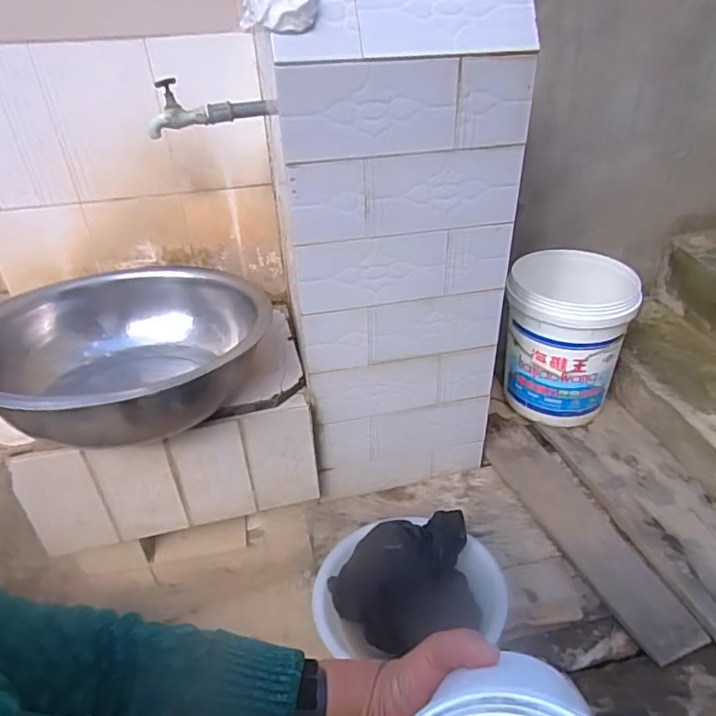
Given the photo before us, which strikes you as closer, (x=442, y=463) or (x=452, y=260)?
(x=452, y=260)

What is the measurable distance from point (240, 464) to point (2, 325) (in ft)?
1.708

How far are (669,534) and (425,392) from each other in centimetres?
59.8

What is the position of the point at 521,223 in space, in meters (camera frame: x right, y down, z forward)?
(0.438, -0.361, 1.495)

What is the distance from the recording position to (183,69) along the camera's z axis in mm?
1070

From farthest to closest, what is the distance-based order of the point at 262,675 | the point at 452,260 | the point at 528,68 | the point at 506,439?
the point at 506,439, the point at 452,260, the point at 528,68, the point at 262,675

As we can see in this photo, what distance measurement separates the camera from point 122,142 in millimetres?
1153

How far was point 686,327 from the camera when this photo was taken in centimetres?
159.7

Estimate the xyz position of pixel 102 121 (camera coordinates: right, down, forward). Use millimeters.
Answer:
(-506, -471, 1123)

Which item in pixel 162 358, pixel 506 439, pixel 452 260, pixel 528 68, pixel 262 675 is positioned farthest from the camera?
pixel 506 439

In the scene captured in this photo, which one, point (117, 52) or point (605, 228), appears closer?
point (117, 52)

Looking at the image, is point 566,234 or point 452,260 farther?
point 566,234

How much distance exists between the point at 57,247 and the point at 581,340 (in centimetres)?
118.3

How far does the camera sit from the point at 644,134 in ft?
4.521

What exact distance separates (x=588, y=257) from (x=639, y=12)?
0.553 m

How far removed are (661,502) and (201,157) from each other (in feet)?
4.129

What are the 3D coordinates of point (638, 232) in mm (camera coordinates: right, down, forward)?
(805, -360, 1593)

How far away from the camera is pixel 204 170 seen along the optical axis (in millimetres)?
1212

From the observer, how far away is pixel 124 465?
3.726 feet

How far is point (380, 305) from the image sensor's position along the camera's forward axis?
1.056 meters

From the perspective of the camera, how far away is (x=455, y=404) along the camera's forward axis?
49.38 inches

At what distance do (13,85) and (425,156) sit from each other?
0.792 m

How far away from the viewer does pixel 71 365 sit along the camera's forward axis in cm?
121.3
